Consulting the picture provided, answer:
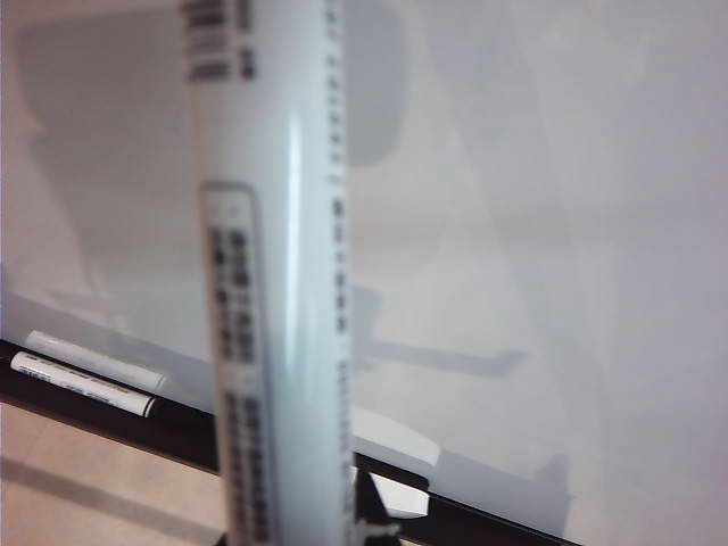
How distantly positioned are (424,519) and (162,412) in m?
0.22

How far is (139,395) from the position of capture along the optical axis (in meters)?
0.40

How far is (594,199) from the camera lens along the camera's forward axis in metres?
0.26

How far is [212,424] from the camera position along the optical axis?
40.4 centimetres

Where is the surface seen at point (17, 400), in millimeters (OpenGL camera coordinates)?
(-265, -97, -389)

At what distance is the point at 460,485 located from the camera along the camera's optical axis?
40.4 centimetres

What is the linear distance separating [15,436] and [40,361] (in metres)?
0.74

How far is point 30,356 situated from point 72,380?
37 mm

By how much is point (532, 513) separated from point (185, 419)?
28.1 centimetres

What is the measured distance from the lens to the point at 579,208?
0.849ft

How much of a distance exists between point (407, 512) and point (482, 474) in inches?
2.55

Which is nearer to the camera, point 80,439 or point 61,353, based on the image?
point 61,353

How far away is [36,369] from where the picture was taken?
0.40 meters

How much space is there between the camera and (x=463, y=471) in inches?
15.51

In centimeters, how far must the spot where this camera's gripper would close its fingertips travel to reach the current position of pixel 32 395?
39.1

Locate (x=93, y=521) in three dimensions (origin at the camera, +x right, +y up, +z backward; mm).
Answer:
(-500, -452, -937)

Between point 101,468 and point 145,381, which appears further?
point 101,468

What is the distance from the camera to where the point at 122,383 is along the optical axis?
0.41 meters

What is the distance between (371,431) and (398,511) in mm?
57

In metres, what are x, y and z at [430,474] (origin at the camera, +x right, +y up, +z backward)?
(0.047, -0.159, -0.405)

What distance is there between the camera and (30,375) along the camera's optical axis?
15.66 inches

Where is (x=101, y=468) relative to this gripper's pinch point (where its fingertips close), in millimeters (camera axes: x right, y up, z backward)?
(-495, -332, -879)
